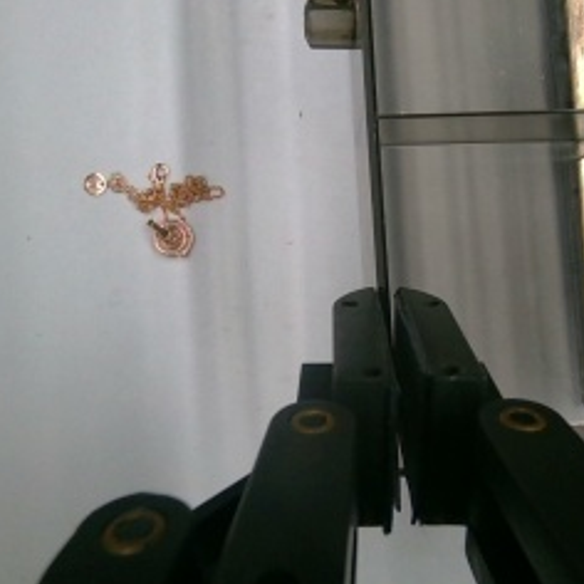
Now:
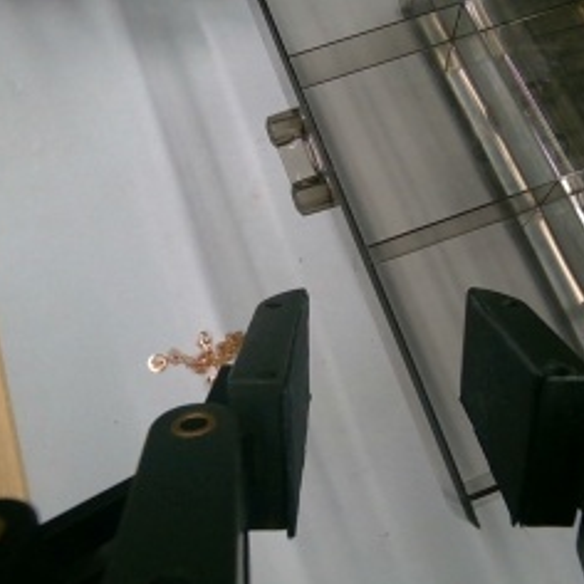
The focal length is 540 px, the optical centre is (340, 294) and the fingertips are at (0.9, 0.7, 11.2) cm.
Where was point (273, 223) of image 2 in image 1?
[281, 59]
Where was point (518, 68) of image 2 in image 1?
out of view
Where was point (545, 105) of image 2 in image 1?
out of view
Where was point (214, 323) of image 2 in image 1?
[175, 158]
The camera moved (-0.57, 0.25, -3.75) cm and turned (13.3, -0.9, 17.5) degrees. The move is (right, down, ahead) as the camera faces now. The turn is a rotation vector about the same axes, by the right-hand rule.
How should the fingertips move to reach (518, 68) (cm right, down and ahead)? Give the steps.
In image 1: out of view, so can't triangulate
Estimated depth ≈ 21.4 cm
Right of the camera = (x − centre x) × depth ÷ focal length = (518 − 340) × 21.4 ÷ 540 = 7.1 cm
Down from the camera = (y − centre y) × depth ÷ focal length = (68 − 294) × 21.4 ÷ 540 = -9.0 cm
From the fingertips = (right, down, depth) − fingertips = (7.1, -9.0, 21.4) − (0.9, 0.7, 11.2) = (6.2, -9.7, 10.2) cm
Between the fingers? no
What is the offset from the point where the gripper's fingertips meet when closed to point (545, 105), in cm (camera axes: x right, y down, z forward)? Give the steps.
In image 1: out of view, so can't triangulate
Estimated depth ≈ 20.6 cm
Right of the camera = (x − centre x) × depth ÷ focal length = (545 − 340) × 20.6 ÷ 540 = 7.8 cm
Down from the camera = (y − centre y) × depth ÷ focal length = (105 − 294) × 20.6 ÷ 540 = -7.2 cm
From the fingertips = (right, down, depth) − fingertips = (7.8, -7.2, 20.6) − (0.9, 0.7, 11.2) = (6.9, -7.9, 9.4) cm
Between the fingers? no
